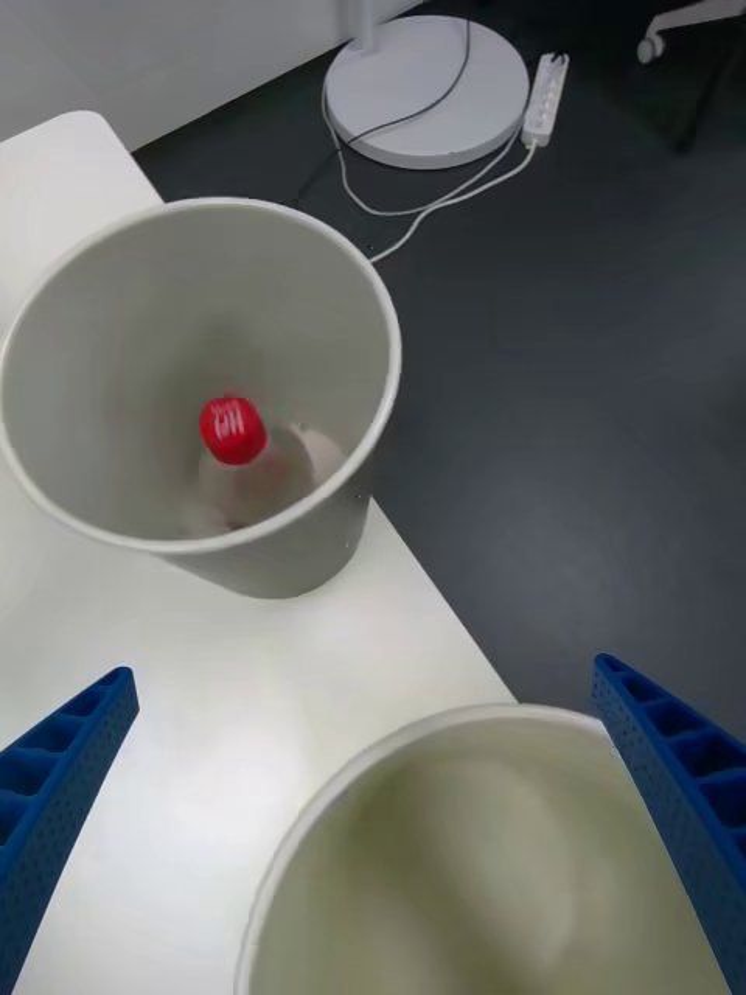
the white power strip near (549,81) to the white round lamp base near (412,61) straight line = 398 millimetres
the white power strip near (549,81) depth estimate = 1697 millimetres
